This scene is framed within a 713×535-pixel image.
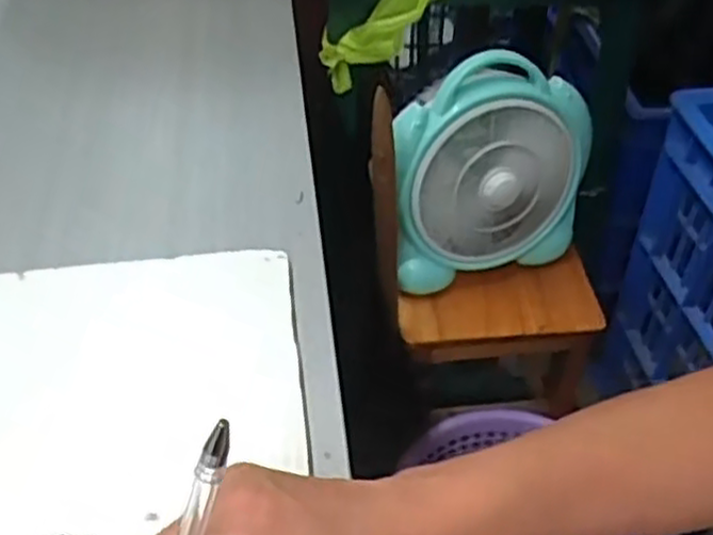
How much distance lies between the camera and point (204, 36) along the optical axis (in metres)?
0.626

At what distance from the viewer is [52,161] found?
1.759ft

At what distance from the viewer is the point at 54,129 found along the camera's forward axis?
0.538 m

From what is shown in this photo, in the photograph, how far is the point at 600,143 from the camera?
0.995 m

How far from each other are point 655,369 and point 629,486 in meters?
0.723

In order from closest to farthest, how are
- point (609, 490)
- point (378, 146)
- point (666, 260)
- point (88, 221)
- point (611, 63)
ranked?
point (609, 490) → point (88, 221) → point (378, 146) → point (666, 260) → point (611, 63)

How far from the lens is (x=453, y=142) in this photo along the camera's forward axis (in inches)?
32.48

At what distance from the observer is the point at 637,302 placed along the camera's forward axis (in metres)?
1.064

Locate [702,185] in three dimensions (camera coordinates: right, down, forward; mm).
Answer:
(372, -88, 843)

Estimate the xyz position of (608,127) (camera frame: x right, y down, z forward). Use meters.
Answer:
(0.311, -0.173, 0.977)

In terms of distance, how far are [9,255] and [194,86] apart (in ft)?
0.558

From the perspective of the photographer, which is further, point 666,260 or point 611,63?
point 611,63

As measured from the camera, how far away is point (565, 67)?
125.4 cm

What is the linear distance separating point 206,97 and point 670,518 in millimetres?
405

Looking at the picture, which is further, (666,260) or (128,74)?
(666,260)

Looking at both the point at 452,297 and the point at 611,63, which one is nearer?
the point at 452,297

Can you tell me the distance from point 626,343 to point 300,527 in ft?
2.986

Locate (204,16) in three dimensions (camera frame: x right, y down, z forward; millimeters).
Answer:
(-122, -201, 651)

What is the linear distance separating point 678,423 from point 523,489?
0.316 feet

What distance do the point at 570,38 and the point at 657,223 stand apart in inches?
14.41

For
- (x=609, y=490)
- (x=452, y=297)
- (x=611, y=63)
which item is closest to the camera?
(x=609, y=490)

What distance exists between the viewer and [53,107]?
1.774 feet

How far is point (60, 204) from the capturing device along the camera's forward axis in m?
0.534
